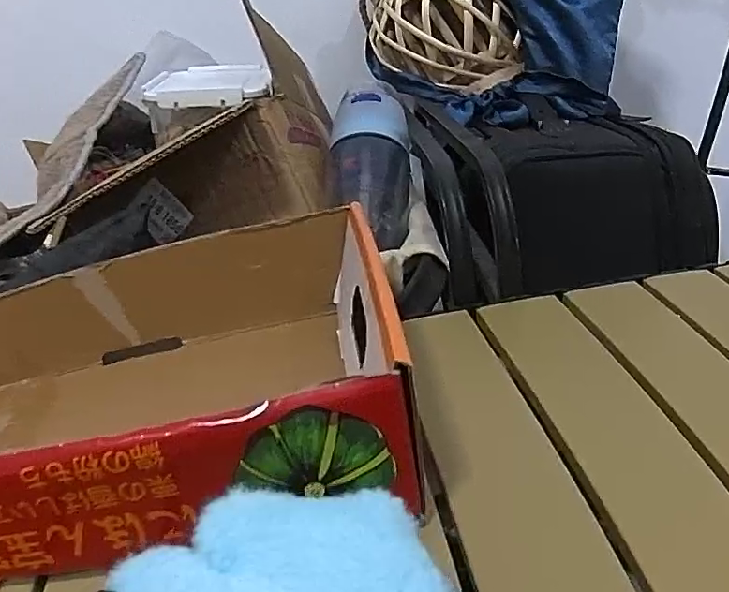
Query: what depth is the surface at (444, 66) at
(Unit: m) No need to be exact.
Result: about 0.80 m
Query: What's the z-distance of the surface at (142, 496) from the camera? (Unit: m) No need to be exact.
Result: about 0.24 m
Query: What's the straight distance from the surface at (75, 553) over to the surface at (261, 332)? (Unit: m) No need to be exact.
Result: about 0.23 m
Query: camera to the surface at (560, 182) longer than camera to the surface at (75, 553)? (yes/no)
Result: yes
